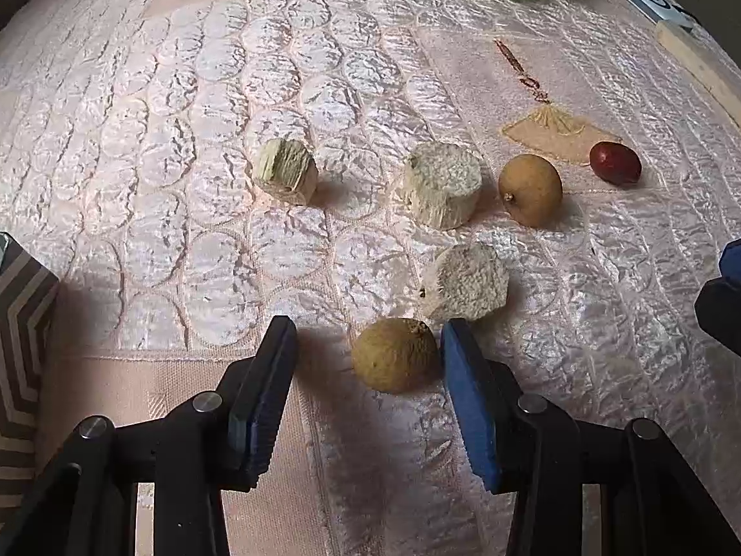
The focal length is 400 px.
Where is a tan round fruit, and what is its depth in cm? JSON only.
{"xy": [395, 355], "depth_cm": 11.2}
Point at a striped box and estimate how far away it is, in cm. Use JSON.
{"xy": [33, 303], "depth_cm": 11.0}
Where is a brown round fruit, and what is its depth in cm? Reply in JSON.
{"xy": [527, 184], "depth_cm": 13.8}
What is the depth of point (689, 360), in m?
0.123
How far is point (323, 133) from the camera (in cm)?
17.4
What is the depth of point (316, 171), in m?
0.149
